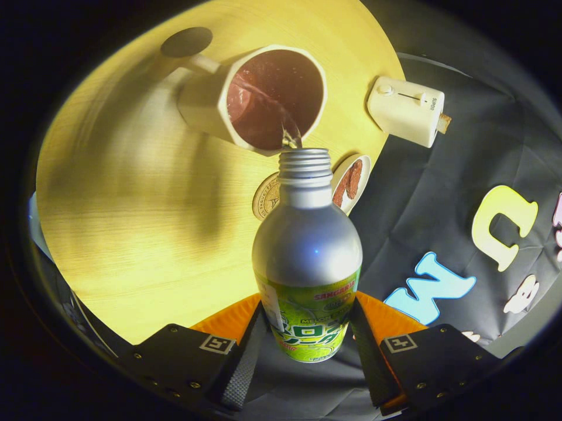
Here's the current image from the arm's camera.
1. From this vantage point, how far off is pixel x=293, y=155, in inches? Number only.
3.3
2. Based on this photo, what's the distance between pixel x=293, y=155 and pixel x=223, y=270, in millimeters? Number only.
269
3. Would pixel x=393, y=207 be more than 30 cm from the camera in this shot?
yes
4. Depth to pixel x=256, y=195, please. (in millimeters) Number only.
270
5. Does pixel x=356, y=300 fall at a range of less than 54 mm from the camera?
no
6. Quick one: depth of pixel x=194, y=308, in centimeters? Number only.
27.4
